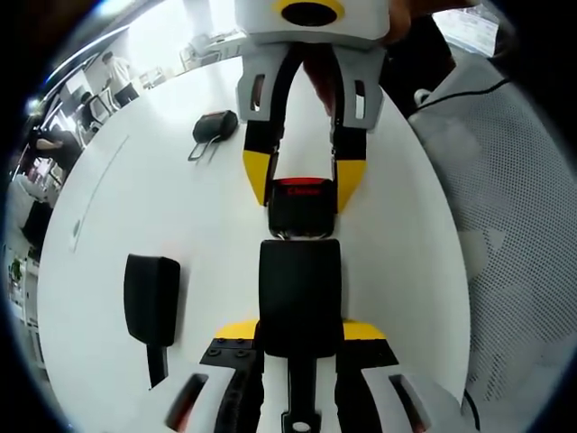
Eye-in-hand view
Query: What is the depth value of point <160, 363> in millimeters?
Result: 97 mm
Query: Ranking point <256, 363> and point <349, 210> by distance from the camera, which comes out farther?
Result: Point <349, 210>
Query: Which one is closer to the lens, point <398, 207> or point <284, 269>, in this image?
Result: Point <284, 269>
Query: For this image, determine the depth of point <222, 289>. I need it in millimeters.
Result: 130 mm
Query: What's the z-distance of point <147, 248> from the camera in millimeters?
Result: 144 mm
Query: Between point <398, 207> and point <284, 269>, what's the distance in millimeters?
Result: 116 mm
